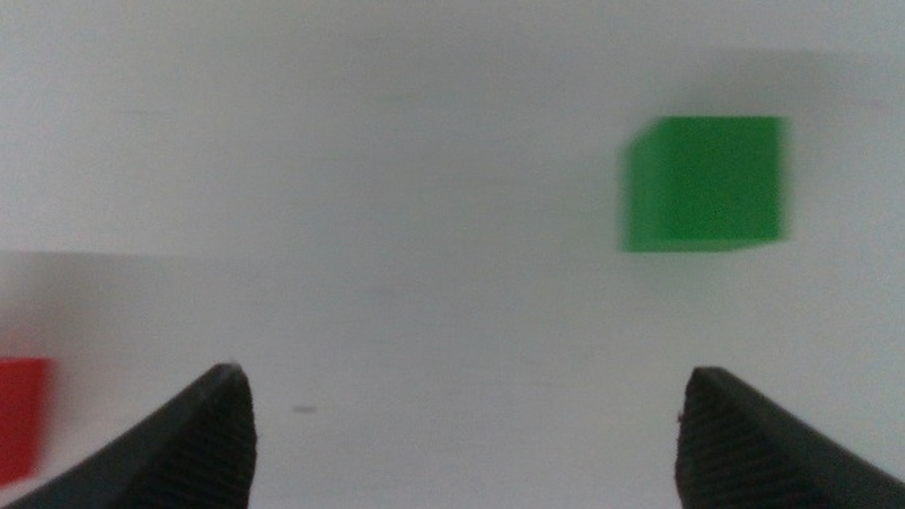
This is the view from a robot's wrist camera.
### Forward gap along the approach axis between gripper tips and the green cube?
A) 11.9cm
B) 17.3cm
B) 17.3cm

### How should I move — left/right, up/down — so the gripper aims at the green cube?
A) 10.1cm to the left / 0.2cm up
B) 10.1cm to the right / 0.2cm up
B) 10.1cm to the right / 0.2cm up

